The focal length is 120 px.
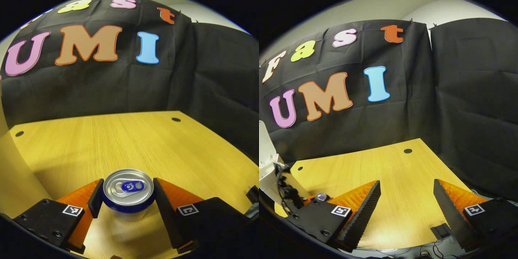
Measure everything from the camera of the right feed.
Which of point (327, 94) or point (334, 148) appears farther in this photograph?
point (334, 148)

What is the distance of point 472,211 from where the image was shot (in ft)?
0.17

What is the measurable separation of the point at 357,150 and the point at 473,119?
37.22 inches

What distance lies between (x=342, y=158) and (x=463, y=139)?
3.249 feet

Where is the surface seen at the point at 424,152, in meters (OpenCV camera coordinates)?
(0.241, 0.175, 0.762)

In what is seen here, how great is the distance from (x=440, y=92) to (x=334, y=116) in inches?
35.25

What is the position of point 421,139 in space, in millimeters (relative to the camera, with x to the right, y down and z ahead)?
(307, 96, 1062)

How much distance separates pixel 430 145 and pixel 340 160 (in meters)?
0.84

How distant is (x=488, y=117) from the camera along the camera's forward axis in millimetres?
596

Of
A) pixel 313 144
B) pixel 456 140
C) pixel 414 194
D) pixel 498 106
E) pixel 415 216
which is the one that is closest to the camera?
pixel 415 216

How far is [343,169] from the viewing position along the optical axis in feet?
2.20

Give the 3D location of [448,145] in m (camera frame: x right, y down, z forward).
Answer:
(0.571, 0.161, 1.030)

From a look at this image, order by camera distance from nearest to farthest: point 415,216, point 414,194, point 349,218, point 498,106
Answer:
point 349,218 < point 415,216 < point 414,194 < point 498,106

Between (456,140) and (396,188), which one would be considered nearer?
(396,188)

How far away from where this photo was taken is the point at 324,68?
650 mm

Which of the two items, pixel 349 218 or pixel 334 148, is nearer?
pixel 349 218

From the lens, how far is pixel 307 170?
2.226ft

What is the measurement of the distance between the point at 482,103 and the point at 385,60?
0.78 metres

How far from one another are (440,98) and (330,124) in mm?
936

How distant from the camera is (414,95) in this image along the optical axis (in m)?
0.91

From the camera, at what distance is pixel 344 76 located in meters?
0.72

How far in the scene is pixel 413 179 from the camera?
1.683 ft

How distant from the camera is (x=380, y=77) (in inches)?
31.40
